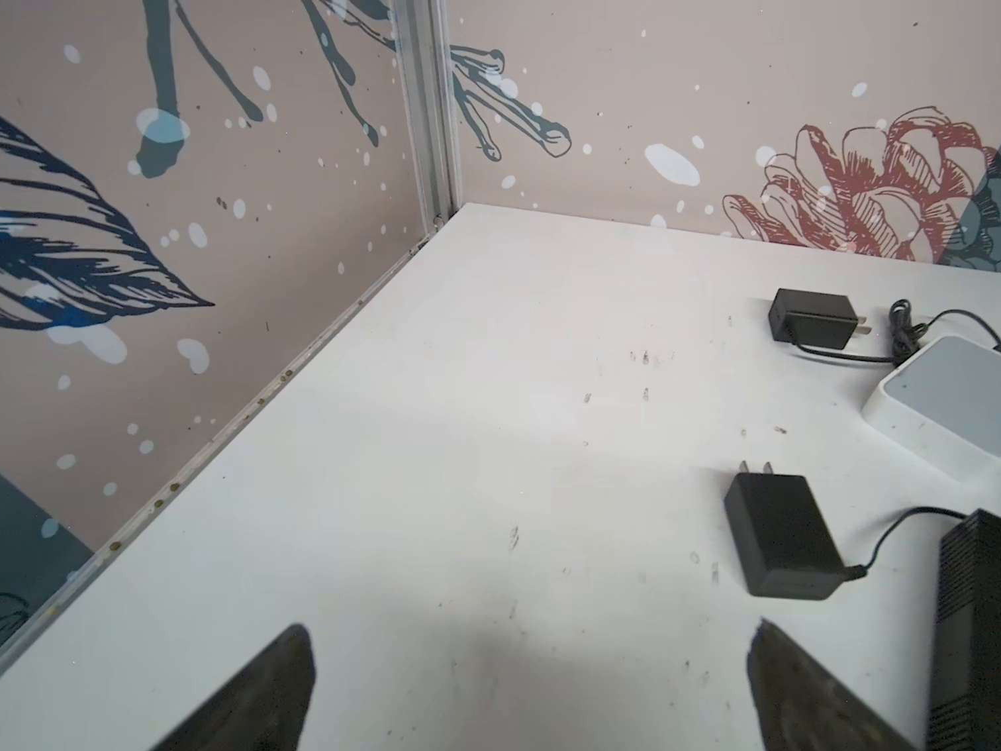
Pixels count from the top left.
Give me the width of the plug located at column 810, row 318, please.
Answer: roughly 37 mm
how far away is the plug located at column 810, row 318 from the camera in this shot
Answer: roughly 324 mm
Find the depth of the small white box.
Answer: roughly 261 mm
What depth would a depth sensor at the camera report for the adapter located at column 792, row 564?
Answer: roughly 193 mm
